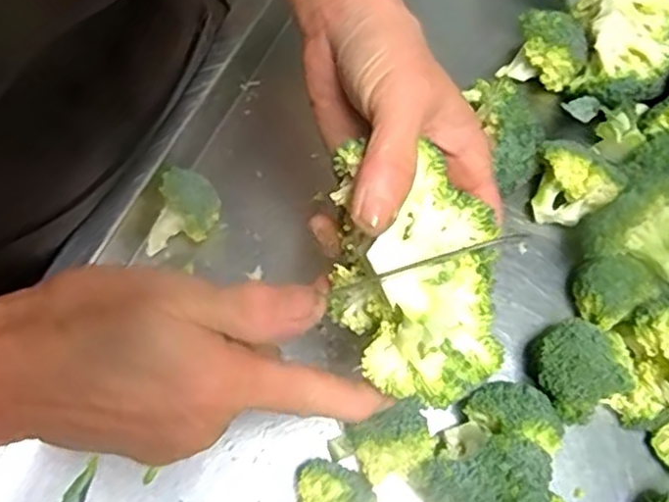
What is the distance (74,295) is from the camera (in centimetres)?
25.5

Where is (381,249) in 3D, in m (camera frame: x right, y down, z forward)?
(0.018, -0.001, 0.264)

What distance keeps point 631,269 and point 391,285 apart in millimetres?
211

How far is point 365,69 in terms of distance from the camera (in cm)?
27.1

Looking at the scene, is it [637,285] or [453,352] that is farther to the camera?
[637,285]

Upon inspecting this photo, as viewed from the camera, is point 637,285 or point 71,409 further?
point 637,285

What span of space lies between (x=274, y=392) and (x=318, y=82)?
13.7 cm

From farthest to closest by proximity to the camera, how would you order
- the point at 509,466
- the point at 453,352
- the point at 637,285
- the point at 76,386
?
the point at 637,285
the point at 509,466
the point at 453,352
the point at 76,386

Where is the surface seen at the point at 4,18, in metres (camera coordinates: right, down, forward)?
(-0.101, -0.072, 0.211)

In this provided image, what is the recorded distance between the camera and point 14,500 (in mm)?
399

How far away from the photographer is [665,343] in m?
0.383

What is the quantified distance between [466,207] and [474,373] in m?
0.067

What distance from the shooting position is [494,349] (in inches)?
11.19

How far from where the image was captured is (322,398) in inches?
10.89

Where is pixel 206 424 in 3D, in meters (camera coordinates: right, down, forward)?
(-0.046, 0.061, 0.257)

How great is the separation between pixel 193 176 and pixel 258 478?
0.586ft

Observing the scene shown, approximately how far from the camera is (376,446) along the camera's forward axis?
1.226 ft

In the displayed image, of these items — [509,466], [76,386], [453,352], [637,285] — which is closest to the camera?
[76,386]

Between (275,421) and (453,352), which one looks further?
(275,421)

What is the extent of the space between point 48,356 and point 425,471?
197 mm

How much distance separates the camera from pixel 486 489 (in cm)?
35.4

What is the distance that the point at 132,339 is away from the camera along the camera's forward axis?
0.247 m

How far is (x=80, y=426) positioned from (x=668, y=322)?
11.64 inches
